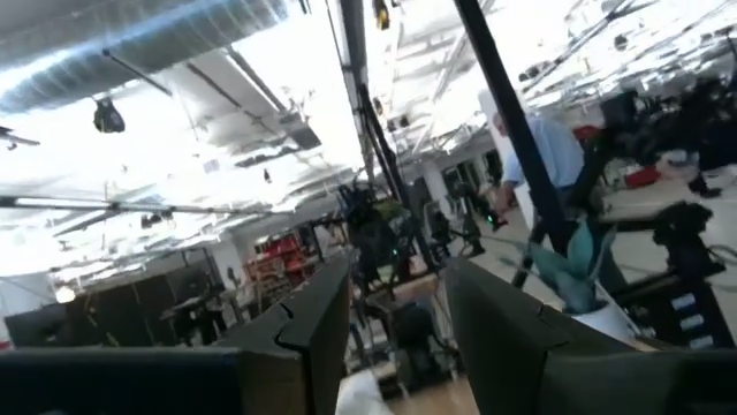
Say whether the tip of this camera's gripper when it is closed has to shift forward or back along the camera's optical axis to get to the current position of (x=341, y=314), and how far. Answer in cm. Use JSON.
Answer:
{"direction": "back", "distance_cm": 2.5}

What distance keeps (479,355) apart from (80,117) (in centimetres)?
456.1

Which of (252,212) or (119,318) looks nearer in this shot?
(119,318)

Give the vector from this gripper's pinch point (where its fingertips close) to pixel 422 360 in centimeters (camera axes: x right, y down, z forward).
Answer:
(9.5, 29.2, 66.5)

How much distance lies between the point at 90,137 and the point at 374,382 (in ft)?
14.487

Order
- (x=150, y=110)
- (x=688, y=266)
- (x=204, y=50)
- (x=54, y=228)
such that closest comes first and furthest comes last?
(x=688, y=266) < (x=204, y=50) < (x=150, y=110) < (x=54, y=228)

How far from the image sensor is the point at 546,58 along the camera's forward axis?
13.648ft

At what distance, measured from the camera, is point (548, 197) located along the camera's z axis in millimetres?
730

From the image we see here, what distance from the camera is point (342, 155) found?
4978mm

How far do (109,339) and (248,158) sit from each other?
2571mm

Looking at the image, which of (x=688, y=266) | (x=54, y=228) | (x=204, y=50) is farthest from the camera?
(x=54, y=228)

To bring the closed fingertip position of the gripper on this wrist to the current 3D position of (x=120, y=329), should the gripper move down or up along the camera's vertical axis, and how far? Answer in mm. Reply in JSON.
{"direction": "down", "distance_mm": 1293}

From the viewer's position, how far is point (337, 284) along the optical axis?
0.279 ft

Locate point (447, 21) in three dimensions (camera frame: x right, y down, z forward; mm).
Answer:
(767, -1917, 3755)

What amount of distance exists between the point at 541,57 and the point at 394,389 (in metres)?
4.408

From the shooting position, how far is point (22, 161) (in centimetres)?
370.4

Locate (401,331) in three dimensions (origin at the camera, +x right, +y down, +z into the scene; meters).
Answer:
(0.063, 0.254, 0.786)

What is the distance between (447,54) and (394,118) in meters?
0.947

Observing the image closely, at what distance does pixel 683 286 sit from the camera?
0.752 meters

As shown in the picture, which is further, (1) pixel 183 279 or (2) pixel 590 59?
(1) pixel 183 279

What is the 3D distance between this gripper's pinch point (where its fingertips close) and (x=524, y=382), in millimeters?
49

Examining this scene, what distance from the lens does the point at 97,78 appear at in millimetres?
2640

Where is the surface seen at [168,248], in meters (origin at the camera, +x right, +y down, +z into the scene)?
(-2.628, 0.486, 4.804)

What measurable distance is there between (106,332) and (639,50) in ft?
21.166

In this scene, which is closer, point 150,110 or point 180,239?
point 150,110

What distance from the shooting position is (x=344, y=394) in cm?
74.0

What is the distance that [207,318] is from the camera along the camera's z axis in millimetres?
4663
